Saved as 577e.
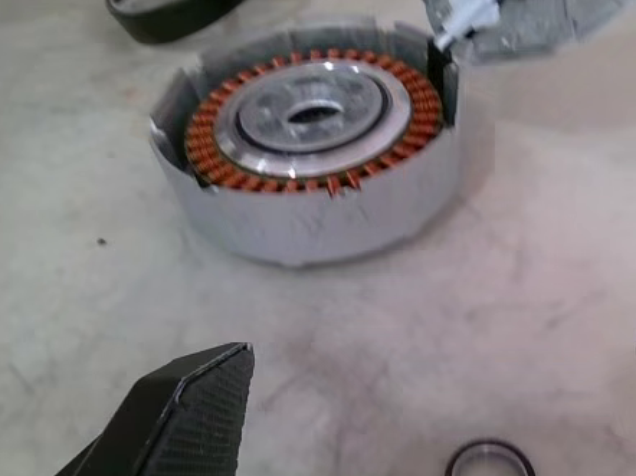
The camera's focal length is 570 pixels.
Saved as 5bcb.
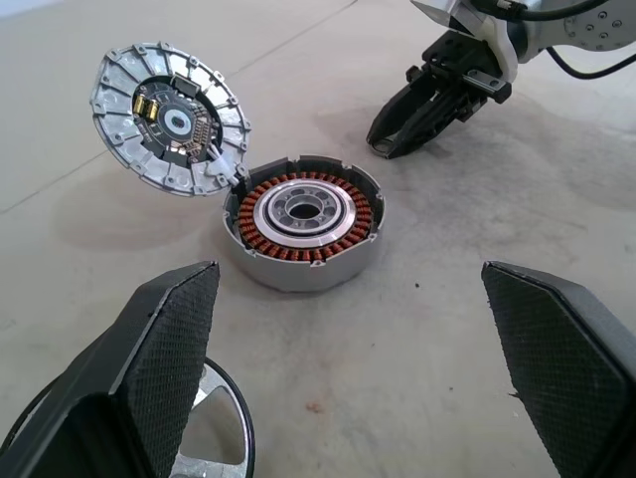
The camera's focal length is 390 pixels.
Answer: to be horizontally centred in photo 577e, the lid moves left.
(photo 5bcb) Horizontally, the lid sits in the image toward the left.
